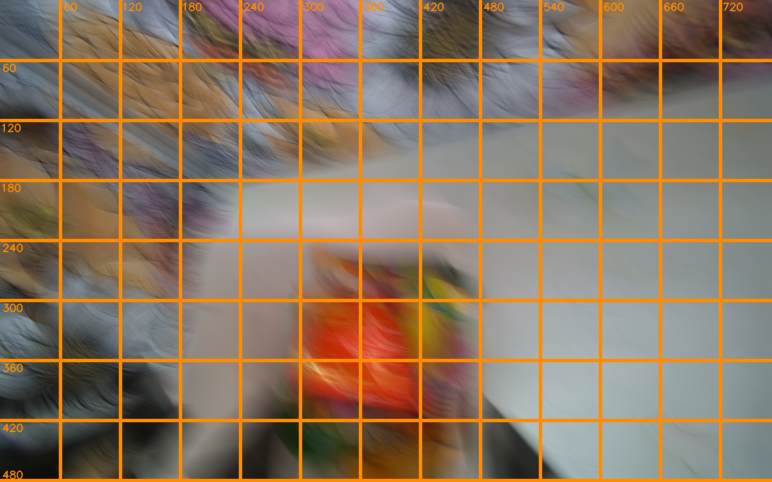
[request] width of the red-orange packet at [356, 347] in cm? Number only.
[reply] 7.9
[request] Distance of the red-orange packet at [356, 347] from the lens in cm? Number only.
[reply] 19.0
